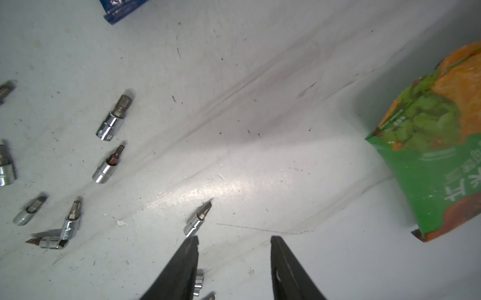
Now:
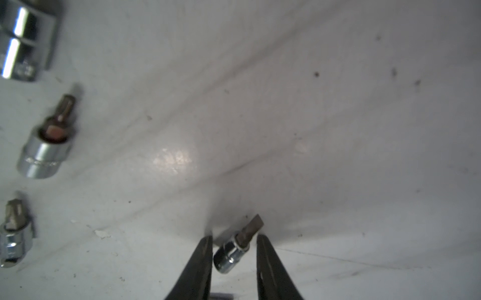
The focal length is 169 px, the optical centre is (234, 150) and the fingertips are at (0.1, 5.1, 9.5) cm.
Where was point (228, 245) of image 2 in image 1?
[193, 220]
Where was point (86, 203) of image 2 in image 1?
[116, 201]
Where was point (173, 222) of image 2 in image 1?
[163, 210]
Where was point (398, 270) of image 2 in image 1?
[296, 234]
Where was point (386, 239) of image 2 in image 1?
[280, 212]
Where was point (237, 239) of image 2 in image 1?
[198, 216]
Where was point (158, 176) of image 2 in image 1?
[156, 182]
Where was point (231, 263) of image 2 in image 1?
[194, 229]
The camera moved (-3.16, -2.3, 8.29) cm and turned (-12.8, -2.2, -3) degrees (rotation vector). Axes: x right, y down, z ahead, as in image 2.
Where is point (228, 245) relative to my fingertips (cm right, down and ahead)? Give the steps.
Same point in image 1: (193, 220)
Lens distortion: small
With the camera's turn undone = (193, 220) rotated by (12.8, 2.2, 3) degrees = (200, 177)
Disparity in y = 177 - 245 = -68 px
Pixels from centre = 177 - 150 = 27 px
Depth = (focal length · move down - pixels from centre · move ahead) / disparity = (169 · (-2.3) - 27 · 8.29) / (-68) = (-388.7 - 223.83) / (-68) = -612.53 / (-68) = 9.0 cm
Right of the camera ≈ -0.4 cm
Down from the camera ≈ 4.8 cm
Offset = (right, down, depth) - fingertips = (-0.4, 4.8, 9.0) - (0.1, 5.1, 9.5) = (-0.5, -0.3, -0.5) cm
Would the fingertips close on that exact spot? yes
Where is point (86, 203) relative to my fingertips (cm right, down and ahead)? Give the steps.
Same point in image 1: (116, 201)
Lens distortion: small
With the camera's turn undone = (116, 201) rotated by (12.8, 2.2, 3) degrees = (128, 155)
Disparity in y = 155 - 203 = -48 px
Pixels from centre = 155 - 150 = 5 px
Depth = (focal length · move down - pixels from centre · move ahead) / disparity = (169 · (-2.3) - 5 · 8.29) / (-48) = (-388.7 - 41.45) / (-48) = -430.15 / (-48) = 9.0 cm
Right of the camera ≈ -7.9 cm
Down from the camera ≈ 2.6 cm
Offset = (right, down, depth) - fingertips = (-7.9, 2.6, 9.0) - (0.1, 5.1, 9.5) = (-8.0, -2.5, -0.5) cm
Would the fingertips close on that exact spot? no
